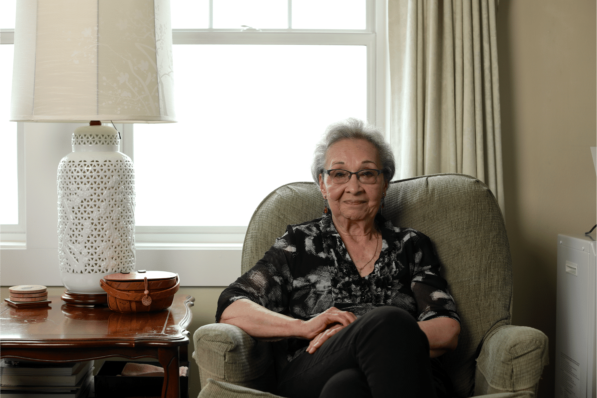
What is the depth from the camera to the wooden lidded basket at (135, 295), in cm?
157.6
